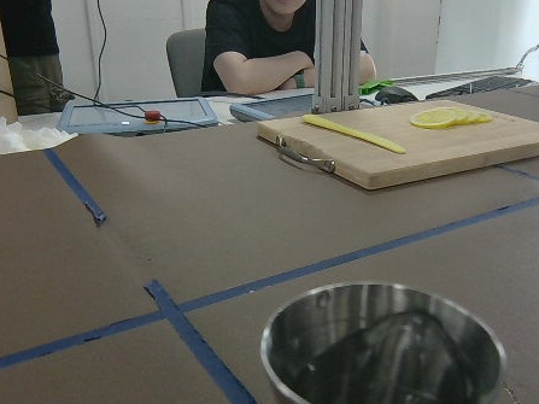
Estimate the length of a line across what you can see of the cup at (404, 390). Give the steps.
True size ~ 6.8 cm
Edges: (274, 390), (497, 390)
Size in pixels = 497 - 274 = 223 px
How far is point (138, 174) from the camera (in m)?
0.570
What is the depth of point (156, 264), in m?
0.390
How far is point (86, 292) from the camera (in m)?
0.355
